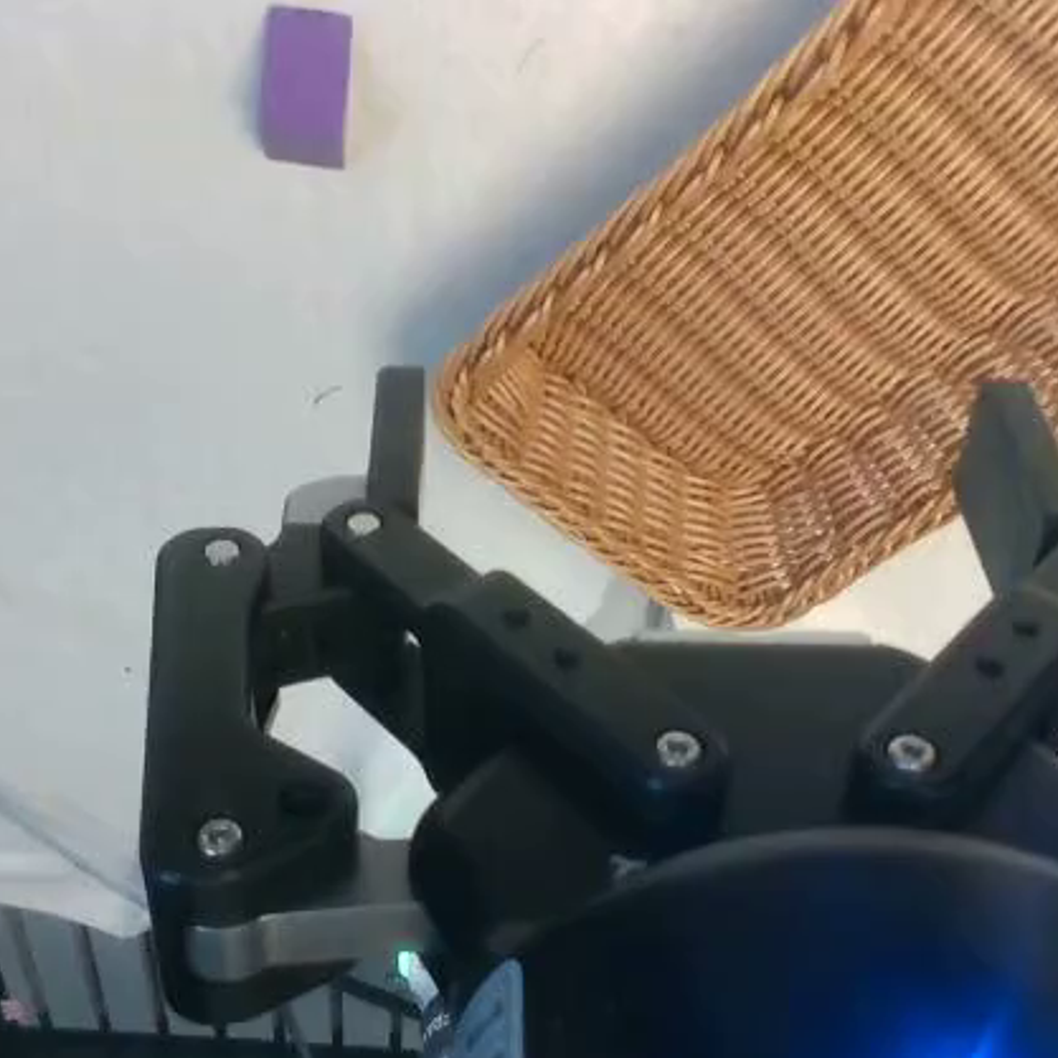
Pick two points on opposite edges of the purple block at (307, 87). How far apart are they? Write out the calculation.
True span ~ 3.0 cm
Edge pixels: (261, 84), (348, 90)
Span in the image = sqrt((348 - 261)**2 + (90 - 84)**2) = 87 px
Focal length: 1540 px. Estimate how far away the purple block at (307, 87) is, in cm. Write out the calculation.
Depth = focal length * true span / span in the image = 1540 * 3.0 / 87 = 53.1 cm
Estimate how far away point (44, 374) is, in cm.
65.5
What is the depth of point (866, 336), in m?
0.609
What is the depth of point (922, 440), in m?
0.620
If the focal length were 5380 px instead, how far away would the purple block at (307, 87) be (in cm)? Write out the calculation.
Depth = focal length * true span / span in the image = 5380 * 3.0 / 87 = 185.5 cm
